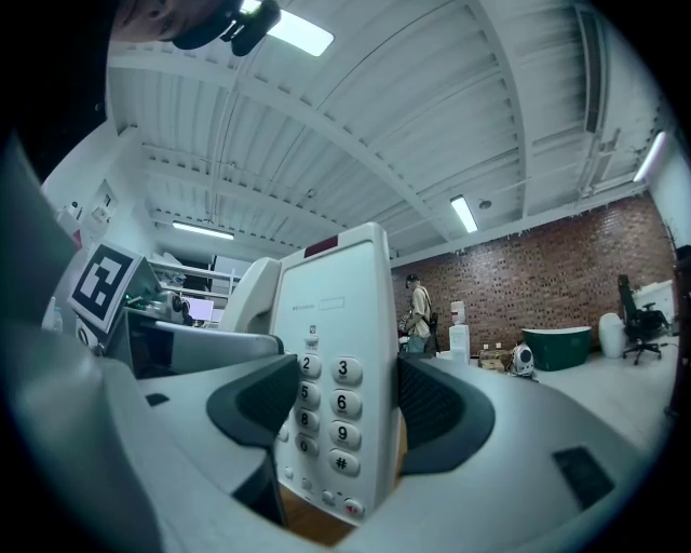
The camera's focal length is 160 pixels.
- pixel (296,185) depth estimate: 2.04 m
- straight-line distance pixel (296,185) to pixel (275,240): 1.92 m
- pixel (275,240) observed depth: 3.62 m
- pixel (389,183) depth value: 1.84 m
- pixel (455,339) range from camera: 2.42 m
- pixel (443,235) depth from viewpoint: 3.03 m
